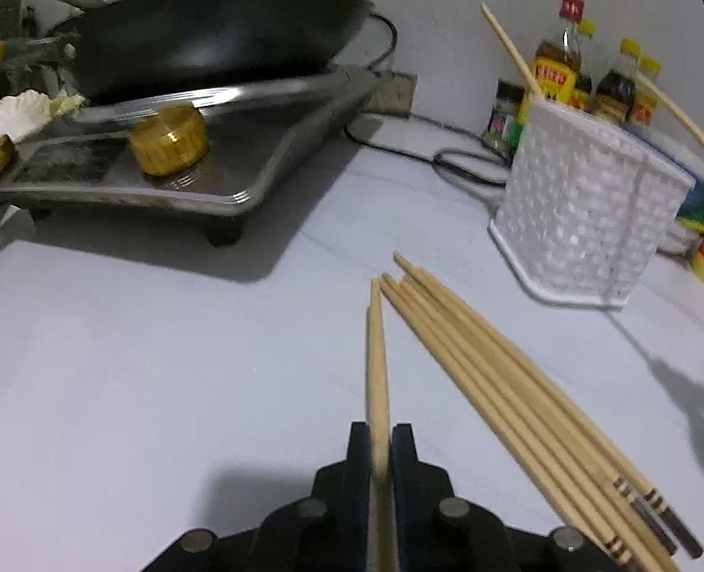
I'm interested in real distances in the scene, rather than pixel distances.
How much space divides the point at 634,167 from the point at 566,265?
0.253 ft

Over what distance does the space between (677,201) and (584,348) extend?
120 mm

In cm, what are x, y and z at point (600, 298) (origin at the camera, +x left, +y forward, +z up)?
(-17.3, 22.0, -0.4)

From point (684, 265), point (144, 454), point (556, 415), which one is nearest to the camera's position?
point (144, 454)

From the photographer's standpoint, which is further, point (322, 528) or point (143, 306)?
point (143, 306)

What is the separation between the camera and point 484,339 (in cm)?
18.4

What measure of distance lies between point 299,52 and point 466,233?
19.8 cm

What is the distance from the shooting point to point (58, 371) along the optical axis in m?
0.149

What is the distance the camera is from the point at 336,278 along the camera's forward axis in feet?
0.723

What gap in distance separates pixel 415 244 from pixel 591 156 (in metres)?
0.134

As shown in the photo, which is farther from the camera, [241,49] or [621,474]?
[241,49]

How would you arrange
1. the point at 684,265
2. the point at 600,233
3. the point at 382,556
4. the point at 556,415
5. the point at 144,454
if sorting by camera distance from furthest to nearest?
the point at 684,265 > the point at 600,233 > the point at 556,415 > the point at 144,454 > the point at 382,556

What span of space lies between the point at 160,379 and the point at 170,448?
3.7 centimetres

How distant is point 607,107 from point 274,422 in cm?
56.5

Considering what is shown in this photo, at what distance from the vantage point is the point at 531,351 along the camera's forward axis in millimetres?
190

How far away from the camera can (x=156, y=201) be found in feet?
0.545

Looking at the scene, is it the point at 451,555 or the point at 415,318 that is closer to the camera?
the point at 451,555

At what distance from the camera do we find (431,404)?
158 mm

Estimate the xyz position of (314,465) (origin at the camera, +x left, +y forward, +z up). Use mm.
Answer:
(15, 132, -69)

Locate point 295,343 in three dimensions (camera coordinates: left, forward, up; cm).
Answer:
(2.8, 17.9, -2.8)

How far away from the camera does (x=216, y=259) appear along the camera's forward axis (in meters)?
0.227

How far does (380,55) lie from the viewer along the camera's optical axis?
0.505 m

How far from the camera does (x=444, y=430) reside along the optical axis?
14.8 centimetres
